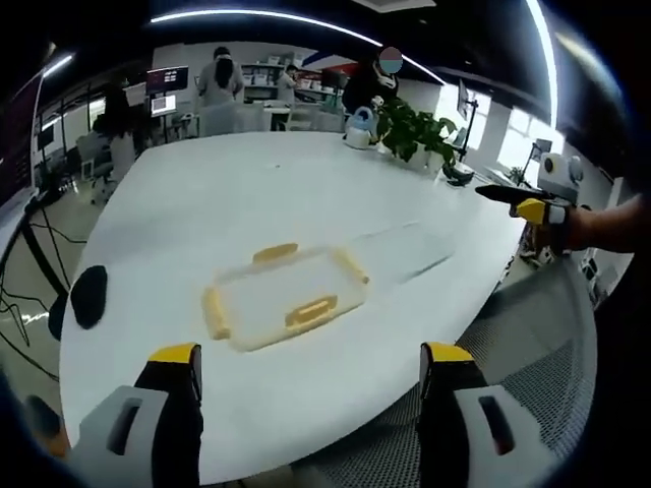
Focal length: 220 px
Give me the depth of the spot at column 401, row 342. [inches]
Relative to the camera, the spot at column 401, row 342 sits at a depth of 8.5 inches.
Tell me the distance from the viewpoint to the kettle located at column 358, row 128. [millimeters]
The z-distance from the camera to the kettle located at column 358, row 128 is 907 millimeters.
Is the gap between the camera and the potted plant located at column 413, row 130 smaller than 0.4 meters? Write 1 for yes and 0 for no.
0
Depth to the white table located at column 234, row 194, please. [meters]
The z-distance from the camera to the white table located at column 234, row 194 is 0.424 meters.
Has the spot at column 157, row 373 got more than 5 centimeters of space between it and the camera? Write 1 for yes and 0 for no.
1
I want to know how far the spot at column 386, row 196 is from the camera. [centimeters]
The depth of the spot at column 386, row 196 is 52.9 centimeters.
